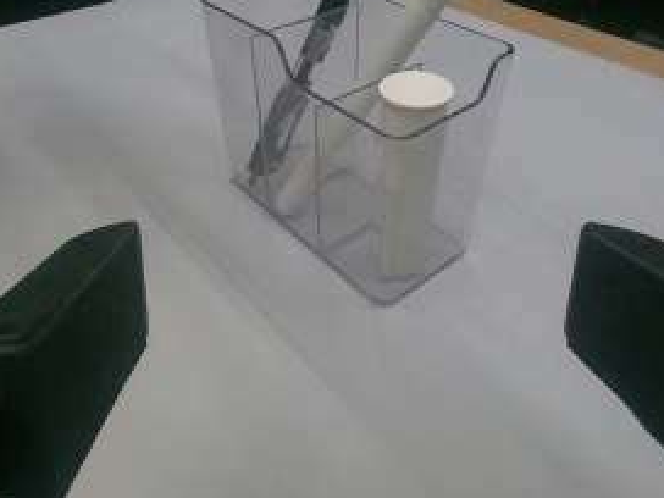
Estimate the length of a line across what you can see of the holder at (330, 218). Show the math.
Physical size ≈ 13.0 cm
Edge pixels: (217, 93), (480, 185)
Size in pixels = √((480 − 217)² + (185 − 93)²) = 279 px
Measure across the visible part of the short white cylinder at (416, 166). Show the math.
Physical size ≈ 8.4 cm
Edge pixels: (416, 72), (416, 274)
Size in pixels = 274 − 72 = 202 px
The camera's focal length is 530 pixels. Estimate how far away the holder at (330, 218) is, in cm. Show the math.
Depth = focal length × physical size / size in pixels = 530 × 13.0 / 279 = 24.7 cm
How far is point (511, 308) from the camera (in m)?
0.226
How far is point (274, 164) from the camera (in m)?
0.248
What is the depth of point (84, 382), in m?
0.074
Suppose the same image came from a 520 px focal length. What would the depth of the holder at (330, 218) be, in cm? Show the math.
Depth = focal length × physical size / size in pixels = 520 × 13.0 / 279 = 24.2 cm
